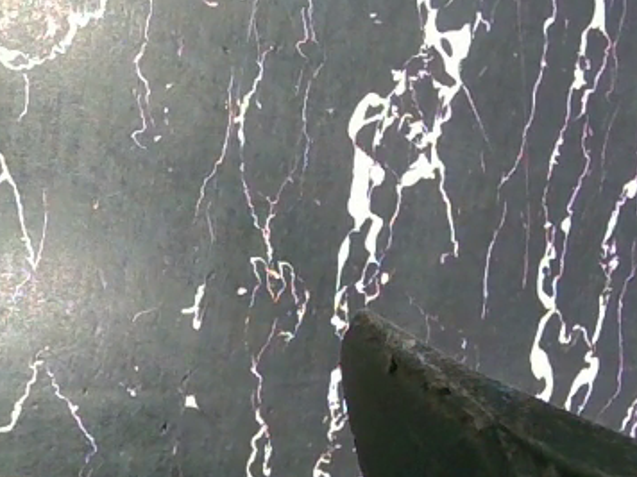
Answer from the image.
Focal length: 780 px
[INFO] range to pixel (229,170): 26.2 cm
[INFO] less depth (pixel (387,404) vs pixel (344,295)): Pixel (387,404)
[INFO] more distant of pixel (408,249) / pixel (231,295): Pixel (408,249)
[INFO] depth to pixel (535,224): 38.9 cm
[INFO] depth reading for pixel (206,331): 26.9 cm
